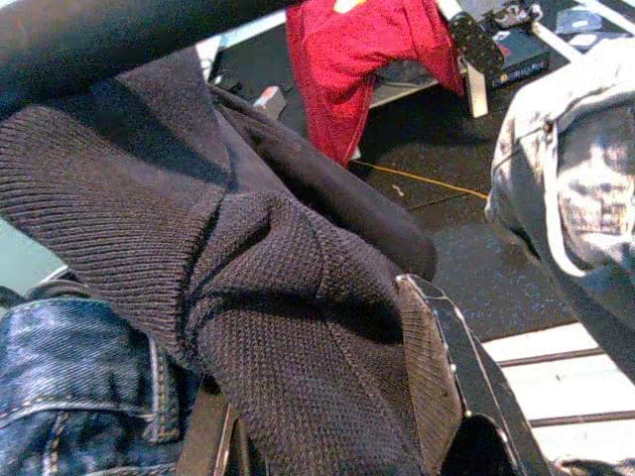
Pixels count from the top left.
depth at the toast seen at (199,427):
not found
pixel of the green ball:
not in view
black knit garment position in the image:
(267,327)
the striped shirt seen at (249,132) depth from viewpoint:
can't see any striped shirt
